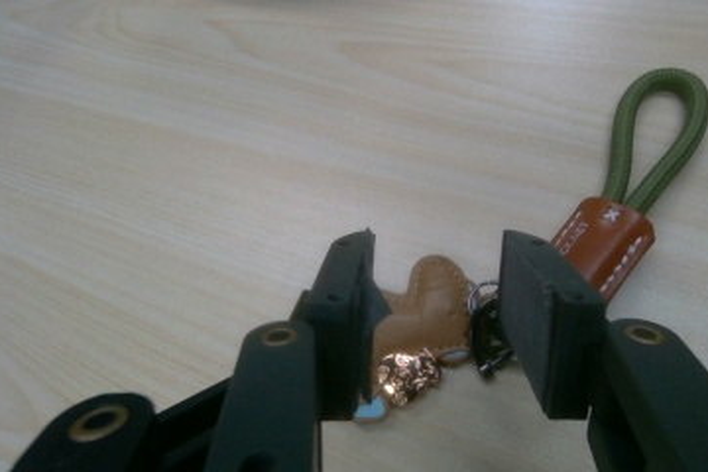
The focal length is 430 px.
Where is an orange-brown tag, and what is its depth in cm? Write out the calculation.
Location: (602, 240)
Endpoints: (572, 217), (634, 265)
Apparent size = √((634 − 572)² + (265 − 217)²) = 78 px
Actual size ≈ 2.3 cm
Distance from the camera = focal length × actual size / apparent size = 430 × 2.3 / 78 = 12.7 cm
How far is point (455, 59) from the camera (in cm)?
18.7
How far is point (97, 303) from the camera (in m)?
0.170
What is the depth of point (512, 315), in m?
0.092
